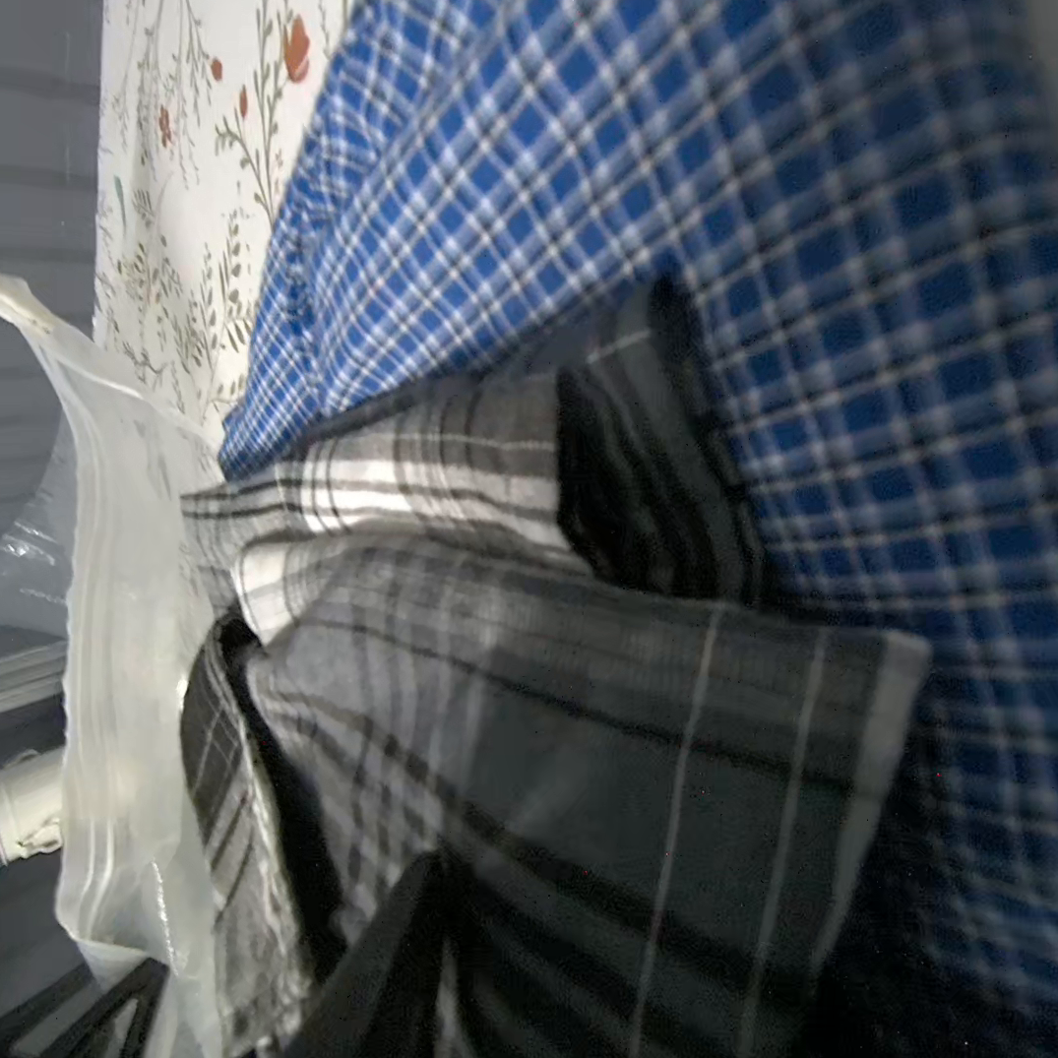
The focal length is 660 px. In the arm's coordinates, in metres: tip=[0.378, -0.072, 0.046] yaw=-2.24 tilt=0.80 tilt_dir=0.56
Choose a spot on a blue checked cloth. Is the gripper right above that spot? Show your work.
Blue checked cloth: pixel (760, 120)
Spot straight below the gripper: (723, 797)
Gap right in the picture ~ 0.020 m
Gap up in the picture ~ 0.091 m
Picture right, in the arm's axes = (cos(yaw), sin(yaw)) = (cos(-2.24), sin(-2.24)) = (-0.620, -0.784)
Picture up, in the arm's axes = (-sin(yaw), cos(yaw)) = (0.784, -0.620)
Move = gap right * picture right + gap up * picture up = 0.020 * (-0.620, -0.784) + 0.091 * (0.784, -0.620) = (0.059, -0.072) m
Goal = tip + move = (0.378, -0.072) + (0.059, -0.072) = (0.437, -0.144) m
Length of the move = sqrt(0.059**2 + (-0.072)**2) = 0.093 m
Lined up (within 0.02 m)? 0.093 >= 0.02, so no
